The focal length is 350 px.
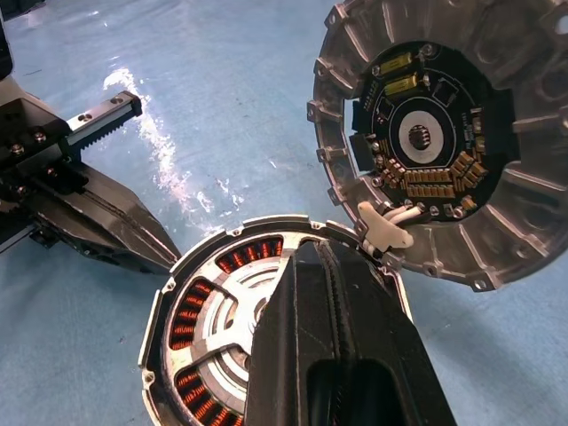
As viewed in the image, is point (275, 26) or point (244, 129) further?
point (275, 26)

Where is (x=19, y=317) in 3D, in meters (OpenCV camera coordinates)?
(-0.131, 0.052, 0.175)

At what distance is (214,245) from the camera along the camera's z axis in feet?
0.495

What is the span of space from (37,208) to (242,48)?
0.258 metres

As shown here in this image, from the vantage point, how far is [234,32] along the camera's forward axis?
369 mm

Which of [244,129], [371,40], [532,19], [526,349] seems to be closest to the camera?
[532,19]

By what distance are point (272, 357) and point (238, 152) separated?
19.6 cm

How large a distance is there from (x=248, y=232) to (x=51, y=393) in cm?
10.8

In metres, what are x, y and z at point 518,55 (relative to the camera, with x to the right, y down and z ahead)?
(0.051, -0.034, 0.074)

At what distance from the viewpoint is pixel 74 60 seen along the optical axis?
14.83 inches

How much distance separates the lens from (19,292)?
0.608 feet

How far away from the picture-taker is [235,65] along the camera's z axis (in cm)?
32.3

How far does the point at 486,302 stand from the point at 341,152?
94 mm

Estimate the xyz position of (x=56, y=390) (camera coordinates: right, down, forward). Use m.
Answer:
(-0.096, 0.076, 0.149)

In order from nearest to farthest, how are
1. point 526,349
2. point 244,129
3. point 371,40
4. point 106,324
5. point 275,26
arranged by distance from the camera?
point 371,40
point 526,349
point 106,324
point 244,129
point 275,26

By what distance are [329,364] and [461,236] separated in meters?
0.065

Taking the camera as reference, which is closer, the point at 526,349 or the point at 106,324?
the point at 526,349

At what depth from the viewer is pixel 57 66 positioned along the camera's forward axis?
0.375 metres

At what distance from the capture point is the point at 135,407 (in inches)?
5.57

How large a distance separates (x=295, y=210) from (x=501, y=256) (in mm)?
123

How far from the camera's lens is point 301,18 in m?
0.369

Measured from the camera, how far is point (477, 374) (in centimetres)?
13.4

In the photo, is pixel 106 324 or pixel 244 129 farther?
pixel 244 129
